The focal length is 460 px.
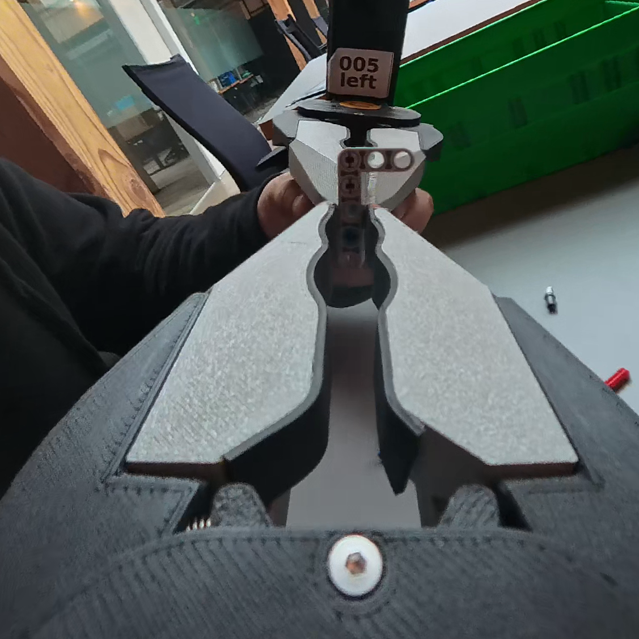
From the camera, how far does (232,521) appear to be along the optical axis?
0.06 meters

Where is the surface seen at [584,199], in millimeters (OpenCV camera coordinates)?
(197, -89, 311)

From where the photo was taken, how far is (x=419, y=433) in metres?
0.07

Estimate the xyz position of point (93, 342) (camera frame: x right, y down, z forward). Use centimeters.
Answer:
(-20.0, 1.5, 43.8)

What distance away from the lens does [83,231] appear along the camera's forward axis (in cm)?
41.7

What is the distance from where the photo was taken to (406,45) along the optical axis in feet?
2.67

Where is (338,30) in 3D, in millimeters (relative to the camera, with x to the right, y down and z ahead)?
(12, -168, 242)

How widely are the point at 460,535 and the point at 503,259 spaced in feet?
0.92

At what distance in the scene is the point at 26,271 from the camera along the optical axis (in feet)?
1.21

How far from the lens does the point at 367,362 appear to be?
0.962ft

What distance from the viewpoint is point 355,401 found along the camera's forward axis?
10.80 inches

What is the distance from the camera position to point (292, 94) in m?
0.97

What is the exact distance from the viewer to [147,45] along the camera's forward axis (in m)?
4.14
